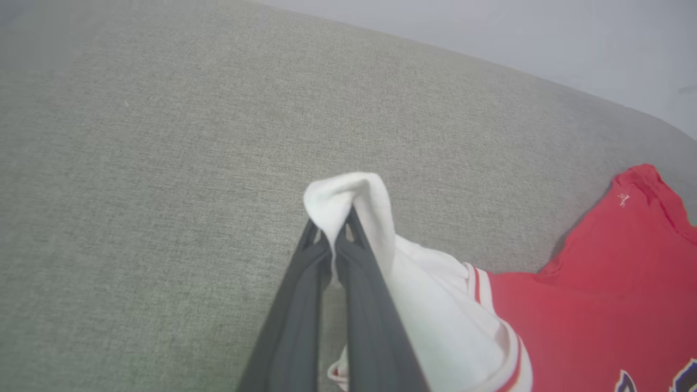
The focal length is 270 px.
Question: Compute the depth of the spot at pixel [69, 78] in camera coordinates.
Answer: About 8.4 in

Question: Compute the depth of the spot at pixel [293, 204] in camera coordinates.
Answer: About 7.3 in

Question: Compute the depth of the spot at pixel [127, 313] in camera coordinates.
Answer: About 5.3 in

